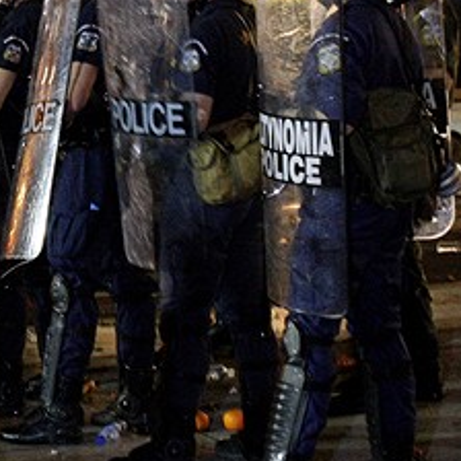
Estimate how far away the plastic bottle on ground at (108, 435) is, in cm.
810.5
